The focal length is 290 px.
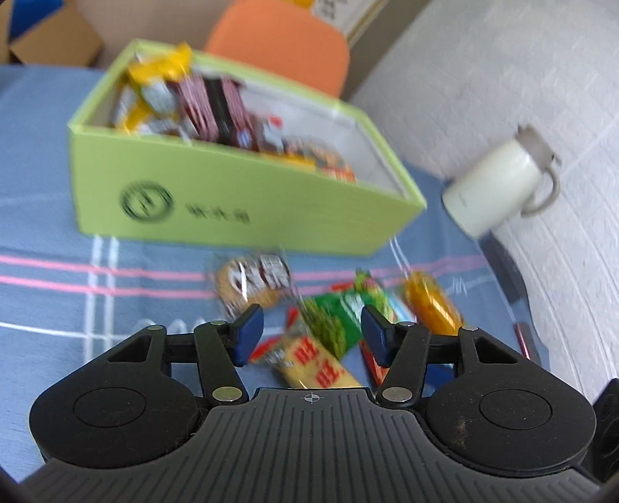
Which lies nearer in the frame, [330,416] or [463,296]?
[330,416]

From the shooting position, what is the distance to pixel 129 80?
172 millimetres

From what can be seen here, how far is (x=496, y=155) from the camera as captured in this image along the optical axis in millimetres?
465

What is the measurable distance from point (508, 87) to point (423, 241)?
0.533 m

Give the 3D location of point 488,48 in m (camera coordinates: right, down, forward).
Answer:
(0.489, -0.550, 0.568)

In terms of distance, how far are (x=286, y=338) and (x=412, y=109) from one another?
0.854 meters

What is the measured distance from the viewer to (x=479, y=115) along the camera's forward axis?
2.025ft

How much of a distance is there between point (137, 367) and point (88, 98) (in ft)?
1.081

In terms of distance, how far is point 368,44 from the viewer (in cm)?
87.9

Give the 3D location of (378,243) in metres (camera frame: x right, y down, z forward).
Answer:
(0.064, 0.001, 0.287)

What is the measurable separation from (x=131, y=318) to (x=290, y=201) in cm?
13.3

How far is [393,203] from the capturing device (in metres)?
0.235

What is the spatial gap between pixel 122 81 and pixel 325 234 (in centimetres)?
21.9

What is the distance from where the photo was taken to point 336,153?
13.13 inches

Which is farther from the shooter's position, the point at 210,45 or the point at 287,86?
the point at 210,45

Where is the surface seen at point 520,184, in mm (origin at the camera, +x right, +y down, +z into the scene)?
(391, -111, 441)

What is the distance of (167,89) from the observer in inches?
6.95

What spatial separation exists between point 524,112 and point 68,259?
831mm

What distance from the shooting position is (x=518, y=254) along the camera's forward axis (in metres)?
0.526

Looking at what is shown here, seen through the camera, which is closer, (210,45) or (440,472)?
(440,472)

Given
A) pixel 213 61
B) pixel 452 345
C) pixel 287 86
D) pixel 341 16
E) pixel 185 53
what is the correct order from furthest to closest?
pixel 341 16 > pixel 287 86 > pixel 213 61 > pixel 185 53 > pixel 452 345

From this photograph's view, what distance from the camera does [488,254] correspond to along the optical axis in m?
0.533

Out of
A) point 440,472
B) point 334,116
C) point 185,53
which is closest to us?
point 440,472
